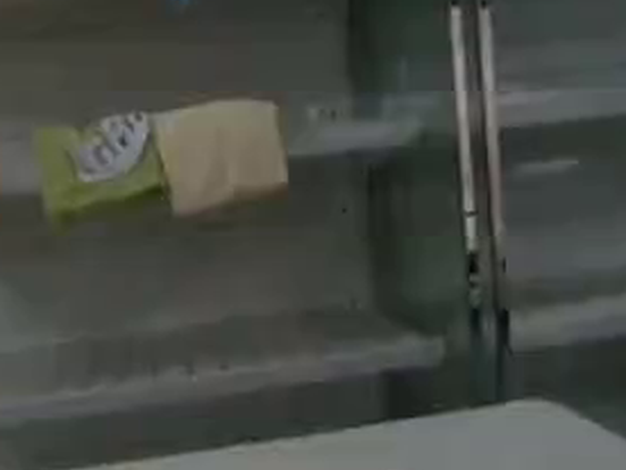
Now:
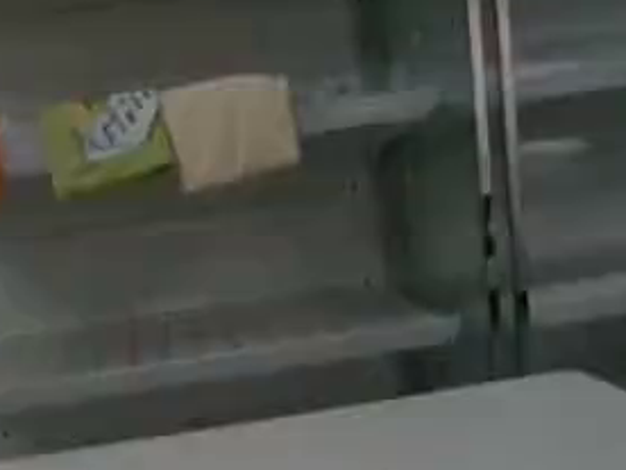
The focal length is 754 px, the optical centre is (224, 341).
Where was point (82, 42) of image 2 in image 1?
[78, 64]
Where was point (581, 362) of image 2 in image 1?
[561, 386]
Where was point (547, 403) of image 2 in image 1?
[518, 428]
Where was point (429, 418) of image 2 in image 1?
[405, 442]
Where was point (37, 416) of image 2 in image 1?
[28, 431]
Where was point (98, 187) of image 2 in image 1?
[91, 208]
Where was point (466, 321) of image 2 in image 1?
[449, 342]
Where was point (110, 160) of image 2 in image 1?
[102, 182]
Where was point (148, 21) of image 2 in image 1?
[143, 45]
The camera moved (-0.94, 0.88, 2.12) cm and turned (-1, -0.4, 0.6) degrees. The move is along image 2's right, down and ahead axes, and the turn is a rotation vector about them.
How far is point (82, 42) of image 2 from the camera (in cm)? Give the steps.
Same point in image 1: (78, 64)
Lens distortion: small
With the camera's turn undone = (78, 64) rotated by (1, 0.4, -0.6) degrees = (80, 51)
Parallax in y = 51 - 42 = 9 px, too small to triangulate
Depth by eye ≈ 148.1 cm
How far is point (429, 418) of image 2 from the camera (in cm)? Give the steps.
Same point in image 1: (405, 442)
Lens distortion: small
With the camera's turn undone = (405, 442) rotated by (1, 0.4, -0.6) degrees = (411, 427)
Parallax in x = 411 - 429 = -18 px
Pixels from centre = 411 - 224 = 187 px
Depth = (focal length · move right - pixels from centre · move ahead) / parallax = (754 · (-0.94) - 187 · 2.12) / (-18) = (-708.76 - 396.44) / (-18) = -1105.2 / (-18) = 61.4 cm
